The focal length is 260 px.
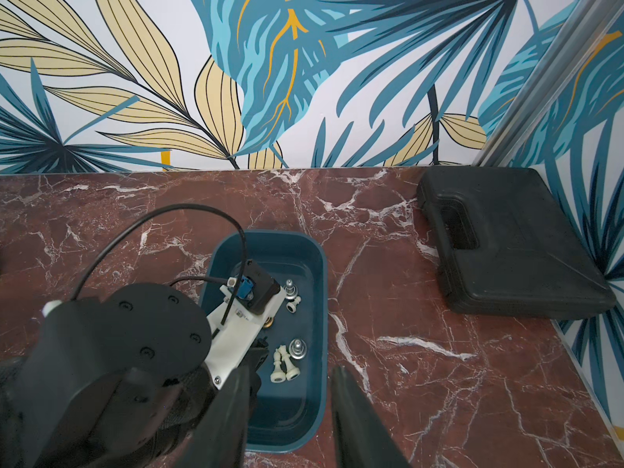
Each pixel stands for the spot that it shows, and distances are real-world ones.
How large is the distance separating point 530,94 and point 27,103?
0.879 m

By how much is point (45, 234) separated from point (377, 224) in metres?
0.616

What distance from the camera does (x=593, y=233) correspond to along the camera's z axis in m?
0.413

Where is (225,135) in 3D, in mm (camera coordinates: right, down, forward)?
(-177, -184, 512)

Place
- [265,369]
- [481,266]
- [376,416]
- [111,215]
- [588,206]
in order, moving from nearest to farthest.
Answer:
[376,416]
[265,369]
[481,266]
[588,206]
[111,215]

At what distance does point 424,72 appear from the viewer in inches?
17.86

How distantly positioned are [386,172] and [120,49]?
50.9 centimetres

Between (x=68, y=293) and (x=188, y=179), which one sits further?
(x=188, y=179)

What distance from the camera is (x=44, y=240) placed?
437 millimetres

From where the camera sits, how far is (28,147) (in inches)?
19.42

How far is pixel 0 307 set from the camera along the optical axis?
0.372 meters

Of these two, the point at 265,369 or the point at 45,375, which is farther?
the point at 265,369

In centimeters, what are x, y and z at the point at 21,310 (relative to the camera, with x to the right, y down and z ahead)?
(-45.9, 11.2, 37.2)

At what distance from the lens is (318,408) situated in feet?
0.941

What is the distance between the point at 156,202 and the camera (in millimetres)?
495

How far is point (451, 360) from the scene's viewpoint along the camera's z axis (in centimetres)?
38.0

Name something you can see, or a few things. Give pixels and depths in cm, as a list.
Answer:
- flat black hard case (506,251): 39.7 cm

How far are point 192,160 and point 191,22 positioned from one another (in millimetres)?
248
